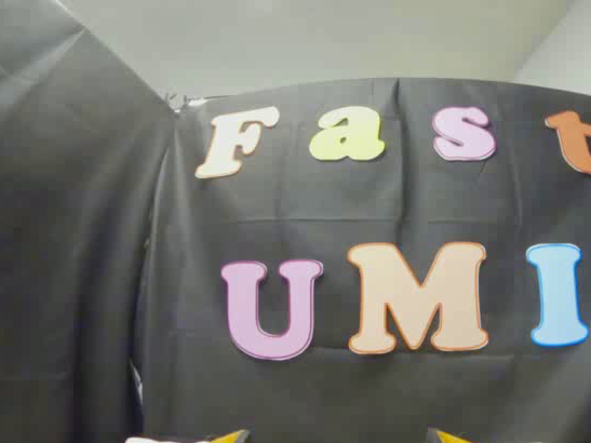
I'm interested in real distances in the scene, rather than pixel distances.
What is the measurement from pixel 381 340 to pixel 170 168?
104.5 centimetres

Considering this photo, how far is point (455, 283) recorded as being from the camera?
86.2cm

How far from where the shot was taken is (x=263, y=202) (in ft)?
3.825

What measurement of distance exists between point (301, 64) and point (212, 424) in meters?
2.137

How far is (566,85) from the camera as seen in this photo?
1.163 m

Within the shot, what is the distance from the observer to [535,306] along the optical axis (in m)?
0.760

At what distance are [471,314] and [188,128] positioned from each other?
1.321m

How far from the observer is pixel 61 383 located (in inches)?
27.34

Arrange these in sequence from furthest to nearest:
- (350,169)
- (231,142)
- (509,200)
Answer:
(231,142)
(350,169)
(509,200)

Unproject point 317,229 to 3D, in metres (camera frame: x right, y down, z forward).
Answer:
(0.064, 0.027, 1.058)

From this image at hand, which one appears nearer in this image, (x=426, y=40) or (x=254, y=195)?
(x=254, y=195)

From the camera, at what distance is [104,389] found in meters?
0.833

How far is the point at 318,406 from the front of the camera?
2.743ft

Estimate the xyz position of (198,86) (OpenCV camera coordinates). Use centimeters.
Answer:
(-54.4, -86.3, 176.9)

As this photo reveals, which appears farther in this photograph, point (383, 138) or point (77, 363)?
point (383, 138)

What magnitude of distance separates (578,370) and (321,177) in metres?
1.004

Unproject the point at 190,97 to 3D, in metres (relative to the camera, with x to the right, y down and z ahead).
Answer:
(-0.546, -0.747, 1.672)

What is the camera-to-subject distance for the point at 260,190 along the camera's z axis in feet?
3.896

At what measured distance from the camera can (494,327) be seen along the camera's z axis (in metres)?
0.779

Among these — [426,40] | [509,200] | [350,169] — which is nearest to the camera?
[509,200]

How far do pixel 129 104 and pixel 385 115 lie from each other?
91.1cm

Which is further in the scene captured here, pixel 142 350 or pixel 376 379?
pixel 142 350

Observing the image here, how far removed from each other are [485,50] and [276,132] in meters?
1.629
